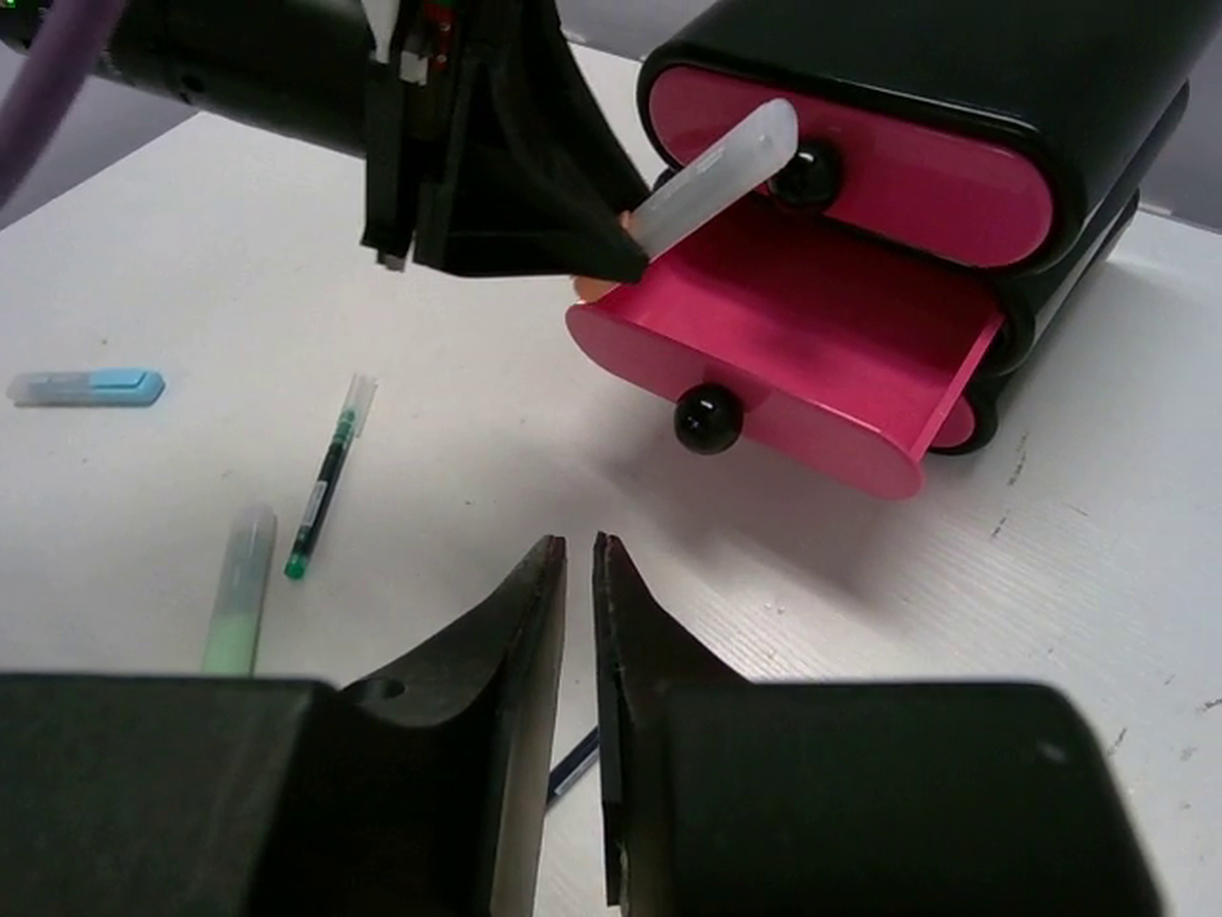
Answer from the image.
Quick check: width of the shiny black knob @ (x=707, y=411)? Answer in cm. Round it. 3cm
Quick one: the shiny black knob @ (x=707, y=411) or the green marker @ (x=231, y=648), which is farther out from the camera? The green marker
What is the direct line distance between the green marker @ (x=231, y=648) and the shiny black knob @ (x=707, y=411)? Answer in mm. 265mm
